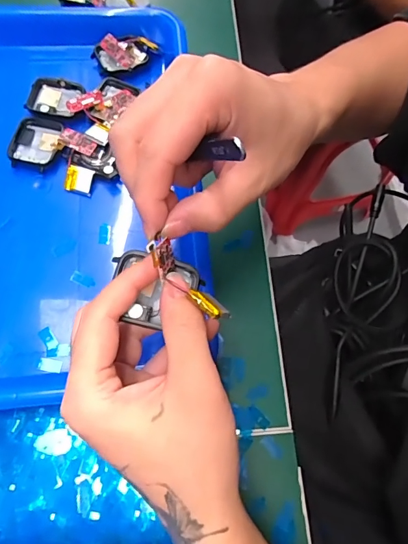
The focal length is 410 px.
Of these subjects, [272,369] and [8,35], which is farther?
[8,35]

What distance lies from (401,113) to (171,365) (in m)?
0.279

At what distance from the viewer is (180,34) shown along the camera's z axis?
358 mm

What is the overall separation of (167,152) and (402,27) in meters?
0.271

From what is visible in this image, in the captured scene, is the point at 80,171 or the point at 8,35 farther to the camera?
the point at 8,35

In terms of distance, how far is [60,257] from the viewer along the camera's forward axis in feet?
0.981

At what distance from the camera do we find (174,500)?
177 mm

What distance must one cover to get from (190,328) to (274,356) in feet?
0.436

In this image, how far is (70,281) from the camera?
0.965ft

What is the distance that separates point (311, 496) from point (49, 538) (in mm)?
260

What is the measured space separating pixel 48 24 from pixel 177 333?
0.330 meters

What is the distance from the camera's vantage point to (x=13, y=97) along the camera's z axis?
1.147 ft

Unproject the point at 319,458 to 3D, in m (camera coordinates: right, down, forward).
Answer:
(0.113, 0.182, 0.396)

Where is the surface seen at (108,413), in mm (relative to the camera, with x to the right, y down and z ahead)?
(-41, 61, 173)

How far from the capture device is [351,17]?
1.818 ft

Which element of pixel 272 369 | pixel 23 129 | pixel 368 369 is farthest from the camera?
pixel 368 369

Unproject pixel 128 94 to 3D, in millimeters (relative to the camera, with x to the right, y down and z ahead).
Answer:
(-63, -149, 340)

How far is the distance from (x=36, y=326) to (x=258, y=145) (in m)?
0.194

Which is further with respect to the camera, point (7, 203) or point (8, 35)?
point (8, 35)

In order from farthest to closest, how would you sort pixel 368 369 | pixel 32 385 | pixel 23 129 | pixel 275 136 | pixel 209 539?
pixel 368 369 > pixel 23 129 > pixel 32 385 > pixel 275 136 > pixel 209 539

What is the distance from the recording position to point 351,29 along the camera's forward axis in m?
0.568

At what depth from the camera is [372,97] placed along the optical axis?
31.5 cm

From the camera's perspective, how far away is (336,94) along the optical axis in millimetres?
257
